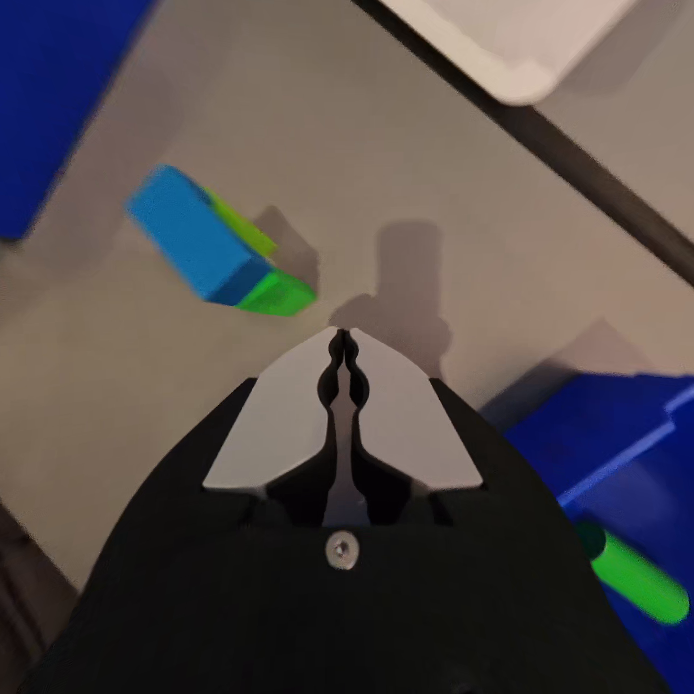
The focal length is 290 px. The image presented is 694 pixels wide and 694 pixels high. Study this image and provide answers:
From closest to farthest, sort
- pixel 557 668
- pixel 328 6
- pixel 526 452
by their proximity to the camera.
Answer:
pixel 557 668 < pixel 526 452 < pixel 328 6

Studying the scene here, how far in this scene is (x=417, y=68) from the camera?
22.6 centimetres

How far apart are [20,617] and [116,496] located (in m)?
0.214

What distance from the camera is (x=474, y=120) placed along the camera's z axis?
0.222m

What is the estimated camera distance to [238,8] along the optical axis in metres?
0.245

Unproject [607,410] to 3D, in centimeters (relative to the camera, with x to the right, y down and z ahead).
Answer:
(14.2, 3.5, 15.9)

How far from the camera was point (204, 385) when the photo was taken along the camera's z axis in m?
0.267

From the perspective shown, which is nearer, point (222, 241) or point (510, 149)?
point (222, 241)

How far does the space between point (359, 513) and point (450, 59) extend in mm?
368

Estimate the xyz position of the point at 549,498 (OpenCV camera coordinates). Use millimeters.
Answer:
(43, 33, 62)

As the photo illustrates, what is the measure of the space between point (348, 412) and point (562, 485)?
15.0 cm

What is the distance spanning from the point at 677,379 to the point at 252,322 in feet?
0.891

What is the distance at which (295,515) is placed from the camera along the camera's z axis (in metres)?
0.254

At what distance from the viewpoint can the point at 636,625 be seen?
220 millimetres

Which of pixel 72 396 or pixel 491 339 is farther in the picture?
pixel 72 396

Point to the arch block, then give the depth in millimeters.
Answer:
(191, 236), 132 millimeters

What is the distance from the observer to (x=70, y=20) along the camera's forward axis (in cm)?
22.0

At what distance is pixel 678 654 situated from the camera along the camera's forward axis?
206 mm
